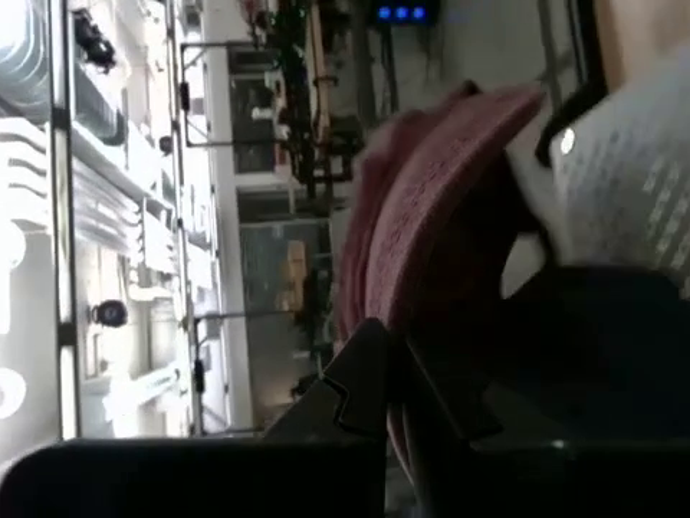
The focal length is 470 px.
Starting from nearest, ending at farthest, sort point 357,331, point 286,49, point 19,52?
point 357,331 → point 19,52 → point 286,49

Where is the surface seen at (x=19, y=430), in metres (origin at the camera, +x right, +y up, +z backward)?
(-1.781, -0.941, -2.569)

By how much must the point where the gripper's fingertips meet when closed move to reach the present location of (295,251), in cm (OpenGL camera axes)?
(-43.3, 8.7, -388.5)

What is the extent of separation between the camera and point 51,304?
2.489m

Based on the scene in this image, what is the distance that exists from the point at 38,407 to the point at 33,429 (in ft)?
0.457

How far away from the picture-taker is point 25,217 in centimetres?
242.9

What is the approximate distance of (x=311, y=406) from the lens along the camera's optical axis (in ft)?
0.213

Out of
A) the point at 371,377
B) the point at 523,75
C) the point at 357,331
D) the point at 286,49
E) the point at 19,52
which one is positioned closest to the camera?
the point at 371,377

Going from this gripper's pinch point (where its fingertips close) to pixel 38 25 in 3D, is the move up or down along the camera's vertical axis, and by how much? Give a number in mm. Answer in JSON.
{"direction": "up", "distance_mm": 1342}

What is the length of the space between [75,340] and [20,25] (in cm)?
173.8

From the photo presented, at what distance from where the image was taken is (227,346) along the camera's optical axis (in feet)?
13.148

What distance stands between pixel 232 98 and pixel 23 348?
245.2 cm

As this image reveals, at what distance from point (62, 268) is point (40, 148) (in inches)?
29.24

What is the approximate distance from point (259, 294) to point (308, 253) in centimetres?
54.3

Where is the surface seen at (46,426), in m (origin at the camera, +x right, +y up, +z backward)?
(-1.666, -0.936, -2.620)

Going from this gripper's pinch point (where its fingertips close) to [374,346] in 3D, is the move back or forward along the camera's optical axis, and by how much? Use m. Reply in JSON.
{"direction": "back", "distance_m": 0.022}

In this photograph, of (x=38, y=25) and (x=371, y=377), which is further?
(x=38, y=25)

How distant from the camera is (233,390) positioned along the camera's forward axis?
13.102 ft

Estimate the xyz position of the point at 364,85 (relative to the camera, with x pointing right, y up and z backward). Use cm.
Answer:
(13.3, 117.2, -315.0)

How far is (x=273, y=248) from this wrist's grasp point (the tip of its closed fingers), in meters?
3.945

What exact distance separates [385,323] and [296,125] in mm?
3483

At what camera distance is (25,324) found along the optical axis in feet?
8.167

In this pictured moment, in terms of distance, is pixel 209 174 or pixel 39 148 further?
pixel 209 174

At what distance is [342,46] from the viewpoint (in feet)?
10.516

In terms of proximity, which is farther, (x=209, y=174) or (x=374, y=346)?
(x=209, y=174)

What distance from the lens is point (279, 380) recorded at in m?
3.972

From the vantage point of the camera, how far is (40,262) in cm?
247.6
